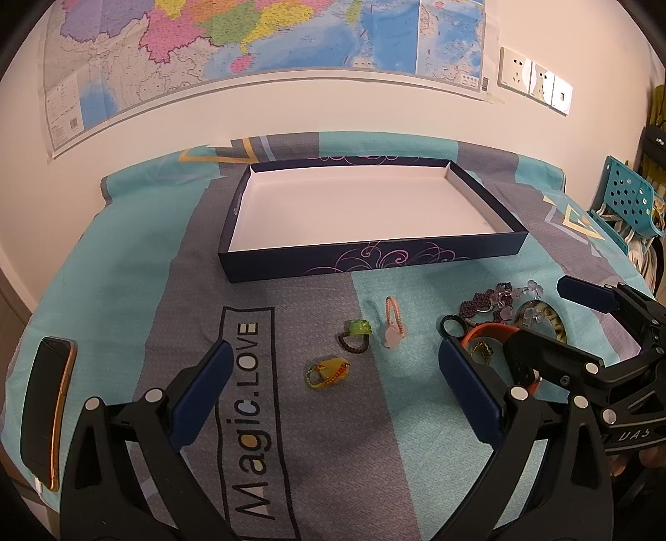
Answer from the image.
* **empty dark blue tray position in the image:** (374, 258)
